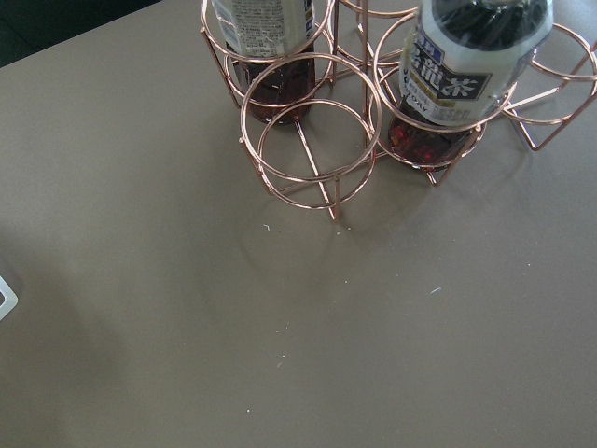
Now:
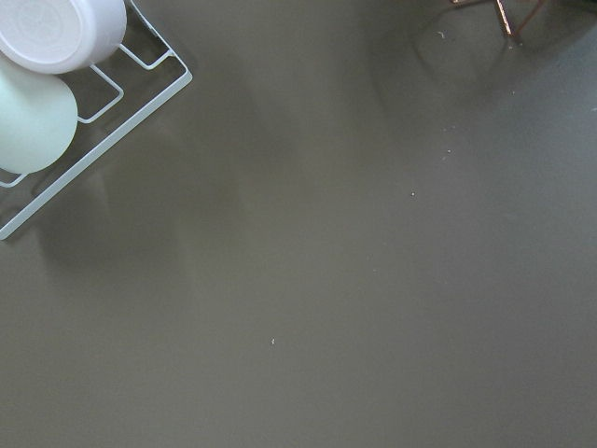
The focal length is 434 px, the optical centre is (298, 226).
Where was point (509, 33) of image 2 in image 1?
[335, 218]
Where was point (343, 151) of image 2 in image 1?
[173, 367]
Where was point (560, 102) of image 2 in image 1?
[396, 287]
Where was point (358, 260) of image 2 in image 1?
out of view
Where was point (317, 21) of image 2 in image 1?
[142, 227]
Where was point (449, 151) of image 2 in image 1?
[283, 356]
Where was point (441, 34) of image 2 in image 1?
[267, 226]
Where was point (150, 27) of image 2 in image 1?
out of view
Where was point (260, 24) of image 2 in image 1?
[85, 237]
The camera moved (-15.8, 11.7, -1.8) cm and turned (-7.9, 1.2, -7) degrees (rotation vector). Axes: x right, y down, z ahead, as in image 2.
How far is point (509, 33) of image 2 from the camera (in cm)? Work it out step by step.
Match in image 1: (335, 218)
Lens distortion: small
Without the rotation = (335, 218) rotated by (7.9, -1.2, 7) degrees = (331, 162)
Shift in x = 331 - 509 = -178 px
Pixels from centre = 331 - 298 = 33 px
Depth = (focal length * move right - pixels from centre * move ahead) / shift = (434 * (-15.8) - 33 * (-1.8)) / (-178) = (-6857.2 - (-59.4)) / (-178) = -6797.8 / (-178) = 38.2 cm
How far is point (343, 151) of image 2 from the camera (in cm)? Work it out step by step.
Match in image 1: (173, 367)
Lens distortion: small
Without the rotation = (173, 367) rotated by (7.9, -1.2, 7) degrees = (155, 288)
Shift in x = 155 - 343 = -188 px
Pixels from centre = 155 - 298 = -143 px
Depth = (focal length * move right - pixels from centre * move ahead) / shift = (434 * (-15.8) - (-143) * (-1.8)) / (-188) = (-6857.2 - 257.4) / (-188) = -7114.6 / (-188) = 37.8 cm
